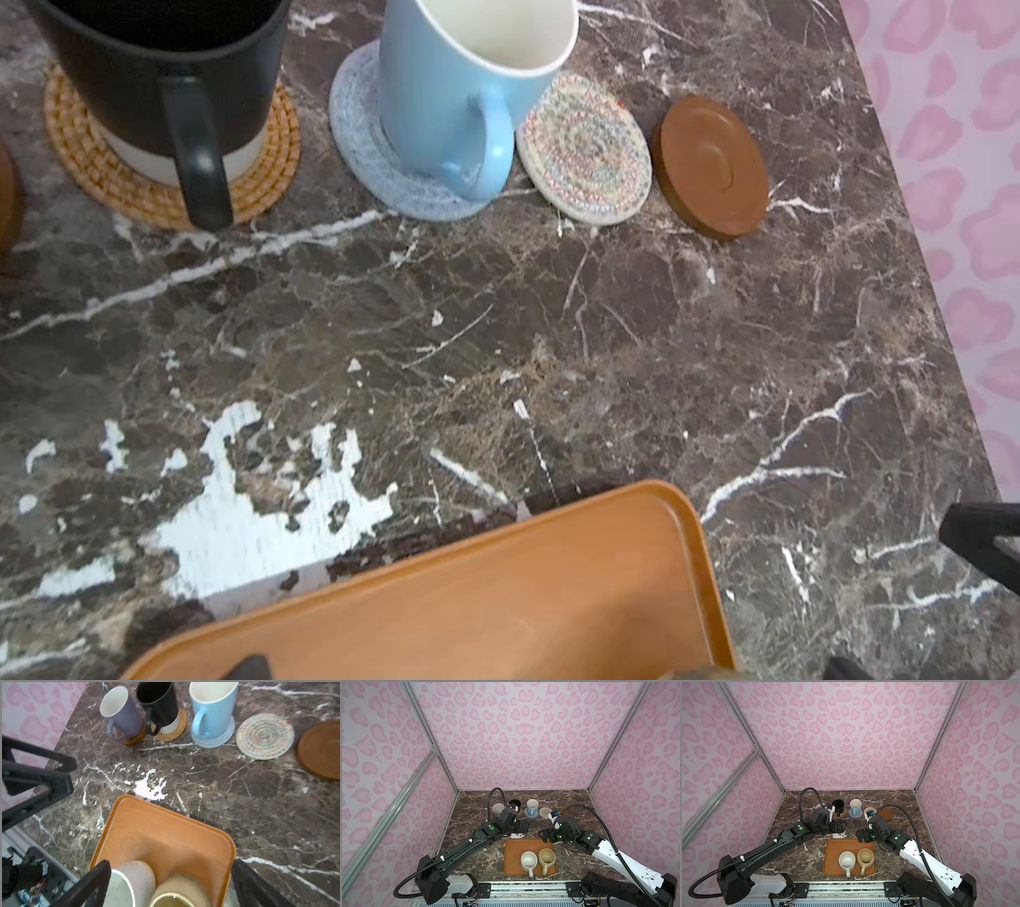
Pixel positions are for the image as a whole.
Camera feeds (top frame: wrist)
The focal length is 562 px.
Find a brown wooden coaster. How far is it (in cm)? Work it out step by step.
Location: (714, 167)
Endpoints: (674, 105), (749, 235)
Size in the image = √((749 − 674)² + (235 − 105)²) = 150 px
Real size ≈ 10.8 cm
Distance = focal length × real size ÷ size in the image = 562 × 10.8 ÷ 150 = 40.5 cm
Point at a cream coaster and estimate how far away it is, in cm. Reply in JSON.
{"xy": [586, 151], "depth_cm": 38.3}
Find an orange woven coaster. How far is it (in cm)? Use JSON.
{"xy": [268, 160], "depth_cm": 29.0}
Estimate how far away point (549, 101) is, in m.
0.379
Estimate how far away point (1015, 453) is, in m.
0.587
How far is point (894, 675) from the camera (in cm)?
41.8
